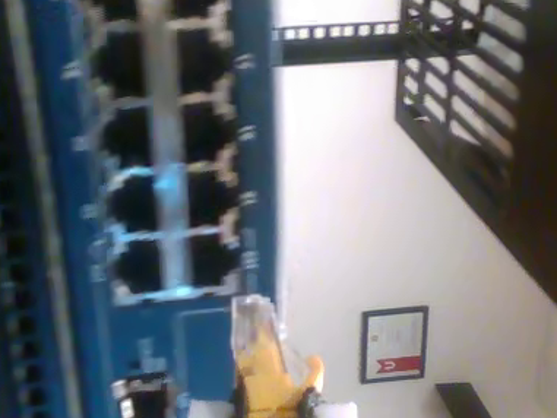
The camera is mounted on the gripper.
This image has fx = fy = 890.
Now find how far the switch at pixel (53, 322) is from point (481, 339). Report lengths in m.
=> 4.65m.
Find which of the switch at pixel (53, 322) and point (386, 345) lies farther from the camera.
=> Point (386, 345).
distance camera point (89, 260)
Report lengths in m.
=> 0.18m.
